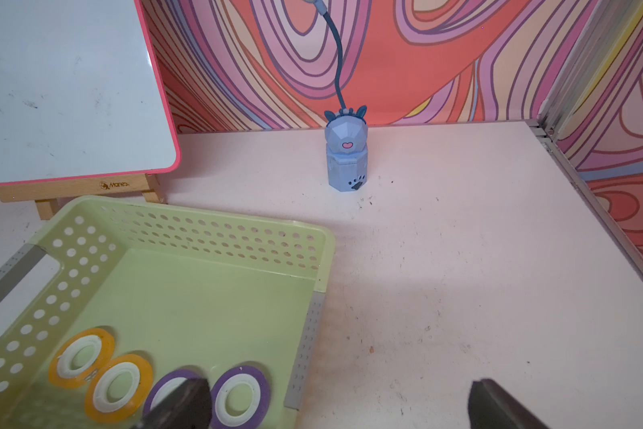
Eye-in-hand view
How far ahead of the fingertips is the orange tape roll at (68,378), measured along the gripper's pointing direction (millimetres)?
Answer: 114
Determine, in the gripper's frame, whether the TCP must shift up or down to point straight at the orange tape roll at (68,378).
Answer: down
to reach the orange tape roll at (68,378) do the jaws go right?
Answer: No
